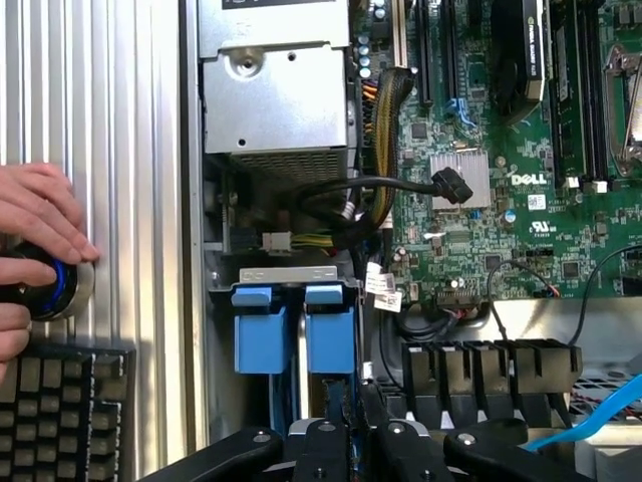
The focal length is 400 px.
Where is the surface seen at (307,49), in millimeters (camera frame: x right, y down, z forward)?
(-6, -85, 170)

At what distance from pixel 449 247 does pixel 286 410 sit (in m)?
0.179

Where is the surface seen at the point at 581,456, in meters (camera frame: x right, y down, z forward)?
(0.146, 0.118, 0.219)

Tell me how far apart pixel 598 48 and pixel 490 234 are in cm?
16.3

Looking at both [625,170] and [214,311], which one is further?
[625,170]

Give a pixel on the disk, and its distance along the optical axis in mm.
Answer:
(331,340), 175 mm

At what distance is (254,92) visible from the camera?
0.562ft

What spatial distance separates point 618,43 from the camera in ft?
0.991

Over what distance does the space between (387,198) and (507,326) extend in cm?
16.5

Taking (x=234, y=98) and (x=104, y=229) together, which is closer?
(x=234, y=98)

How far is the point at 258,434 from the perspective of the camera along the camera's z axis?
10.5 cm

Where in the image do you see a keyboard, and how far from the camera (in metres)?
(60, 412), 0.307 metres

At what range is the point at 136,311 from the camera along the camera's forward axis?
0.344 m

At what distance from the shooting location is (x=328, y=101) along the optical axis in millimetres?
169

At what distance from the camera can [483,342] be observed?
25.1cm

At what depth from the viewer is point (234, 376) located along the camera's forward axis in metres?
0.208

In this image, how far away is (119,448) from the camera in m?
0.317

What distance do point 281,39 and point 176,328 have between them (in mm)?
259

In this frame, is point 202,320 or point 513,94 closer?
point 202,320
